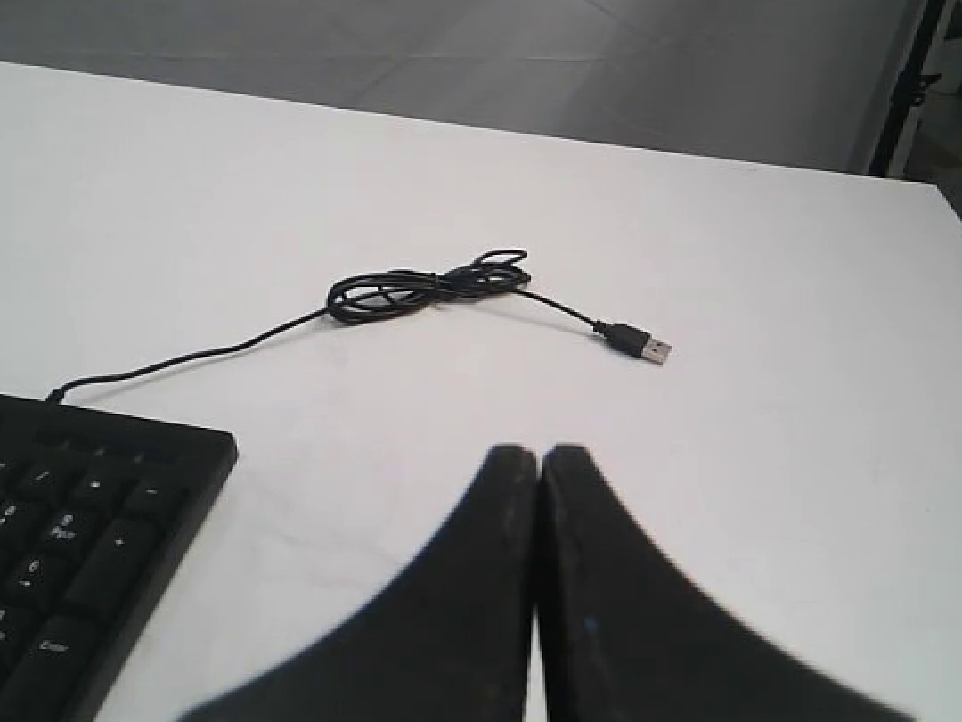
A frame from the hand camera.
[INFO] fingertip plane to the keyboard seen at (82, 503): 14.9 centimeters
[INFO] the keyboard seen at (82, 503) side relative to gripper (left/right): left
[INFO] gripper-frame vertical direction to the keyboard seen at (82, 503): down
